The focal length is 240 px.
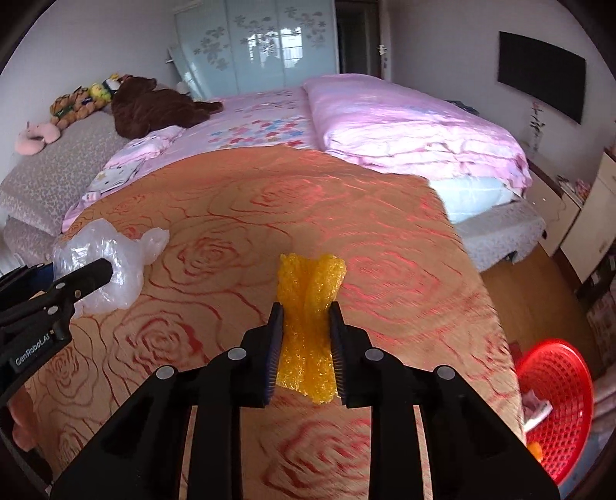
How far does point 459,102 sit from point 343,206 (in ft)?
8.548

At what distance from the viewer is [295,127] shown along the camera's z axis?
0.862 m

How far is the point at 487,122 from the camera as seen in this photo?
649 millimetres

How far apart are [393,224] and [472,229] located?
0.677m

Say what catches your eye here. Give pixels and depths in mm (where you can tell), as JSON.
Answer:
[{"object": "red basket", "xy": [558, 408]}, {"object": "squeezed yellow wrap", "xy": [308, 308], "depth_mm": 111}]

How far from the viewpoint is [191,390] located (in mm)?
61

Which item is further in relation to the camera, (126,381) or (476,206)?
(476,206)

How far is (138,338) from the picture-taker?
15.0cm

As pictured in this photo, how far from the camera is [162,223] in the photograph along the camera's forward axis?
251 mm

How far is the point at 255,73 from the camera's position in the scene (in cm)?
265.9

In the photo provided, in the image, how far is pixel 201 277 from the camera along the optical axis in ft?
0.630

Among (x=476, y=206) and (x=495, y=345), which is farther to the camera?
(x=476, y=206)

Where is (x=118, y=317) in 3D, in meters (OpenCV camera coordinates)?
(-0.173, 0.060, 0.162)

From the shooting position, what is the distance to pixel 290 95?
1520mm

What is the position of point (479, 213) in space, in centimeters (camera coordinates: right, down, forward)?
(63.8, -14.7, 69.4)

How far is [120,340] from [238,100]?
211.3 centimetres

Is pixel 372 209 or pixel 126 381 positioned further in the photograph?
pixel 372 209

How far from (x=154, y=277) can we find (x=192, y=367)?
0.104m
